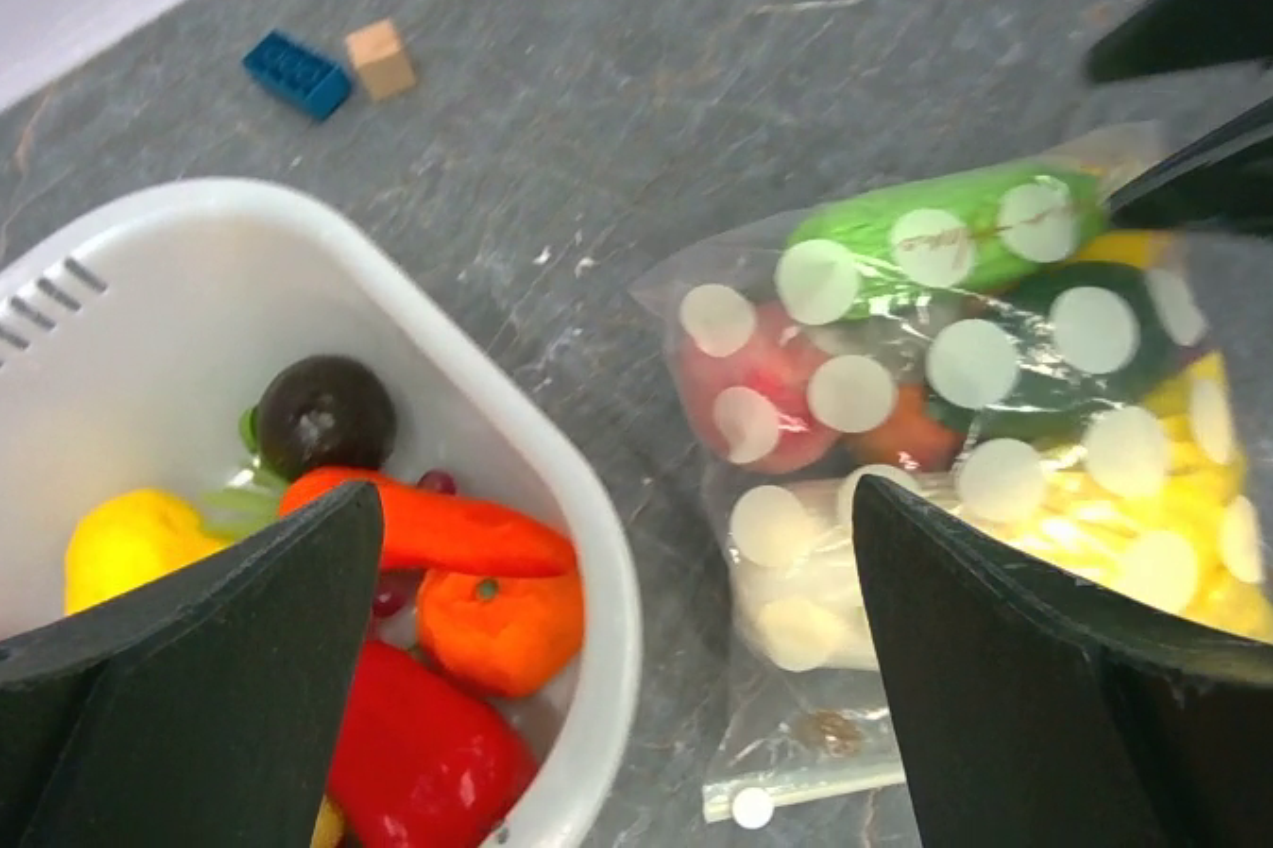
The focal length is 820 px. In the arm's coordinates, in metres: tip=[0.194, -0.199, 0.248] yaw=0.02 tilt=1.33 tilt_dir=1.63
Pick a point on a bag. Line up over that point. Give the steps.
Bag: pixel (932, 337)
Spot straight below the gripper: (685, 665)
Error right in the image ≈ 0.093 m
Error up in the image ≈ 0.087 m
Image right, in the arm's axes = (cos(yaw), sin(yaw)) = (cos(0.02), sin(0.02)) = (1.000, 0.020)
Image up, in the arm's axes = (-sin(yaw), cos(yaw)) = (-0.020, 1.000)
Move = error right × image right + error up × image up = 0.093 × (1.000, 0.020) + 0.087 × (-0.020, 1.000) = (0.091, 0.089) m
New position = tip + move = (0.194, -0.199) + (0.091, 0.089) = (0.285, -0.110) m
Length of the move = √(0.091² + 0.089²) = 0.127 m
Lined up to begin with (within 0.02 m)? 0.127 ≥ 0.02, so no
